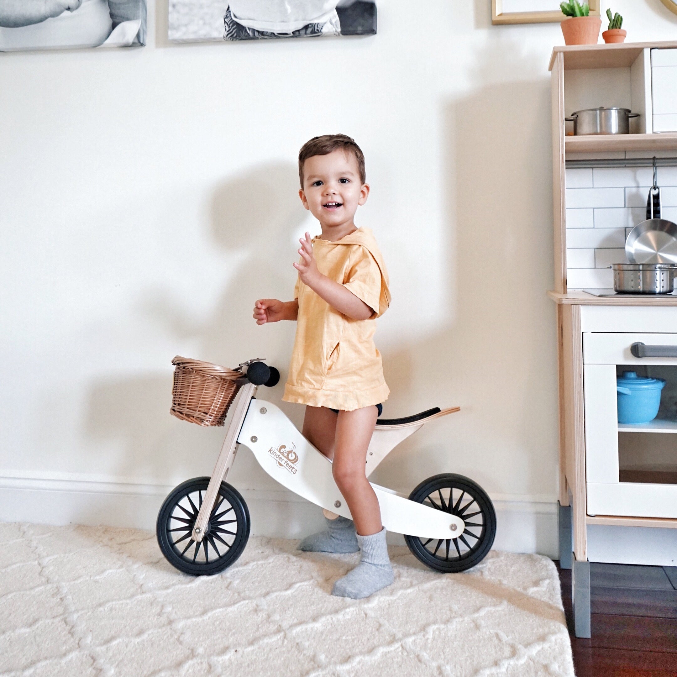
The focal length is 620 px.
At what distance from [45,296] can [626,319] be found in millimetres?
1799

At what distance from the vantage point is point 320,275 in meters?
1.52

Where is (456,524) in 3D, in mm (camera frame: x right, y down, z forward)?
(327, 516, 1718)

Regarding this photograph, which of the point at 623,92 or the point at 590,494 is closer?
the point at 590,494

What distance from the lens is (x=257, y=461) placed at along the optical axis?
6.52 ft

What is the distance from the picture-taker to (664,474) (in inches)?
58.2

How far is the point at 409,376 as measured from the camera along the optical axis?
1933 millimetres

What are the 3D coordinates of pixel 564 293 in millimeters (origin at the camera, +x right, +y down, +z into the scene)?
(597, -118, 1640)

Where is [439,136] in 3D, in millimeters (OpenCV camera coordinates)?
(307, -611, 1878)

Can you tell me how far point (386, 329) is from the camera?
6.34ft

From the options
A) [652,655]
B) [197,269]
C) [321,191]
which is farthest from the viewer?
[197,269]

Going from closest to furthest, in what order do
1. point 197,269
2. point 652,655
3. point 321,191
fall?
point 652,655
point 321,191
point 197,269

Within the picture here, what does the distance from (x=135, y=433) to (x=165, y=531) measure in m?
0.46

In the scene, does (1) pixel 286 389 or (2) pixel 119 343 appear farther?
(2) pixel 119 343

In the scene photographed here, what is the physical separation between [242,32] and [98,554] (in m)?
1.65

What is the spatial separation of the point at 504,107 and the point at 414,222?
0.43 meters

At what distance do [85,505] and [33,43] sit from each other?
1537 millimetres

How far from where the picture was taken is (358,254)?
163 centimetres

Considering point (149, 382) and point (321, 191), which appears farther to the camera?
point (149, 382)

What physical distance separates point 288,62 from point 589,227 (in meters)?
1.05

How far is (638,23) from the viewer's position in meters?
1.78

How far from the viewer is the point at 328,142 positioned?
1.67 metres

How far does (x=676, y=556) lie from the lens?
182cm
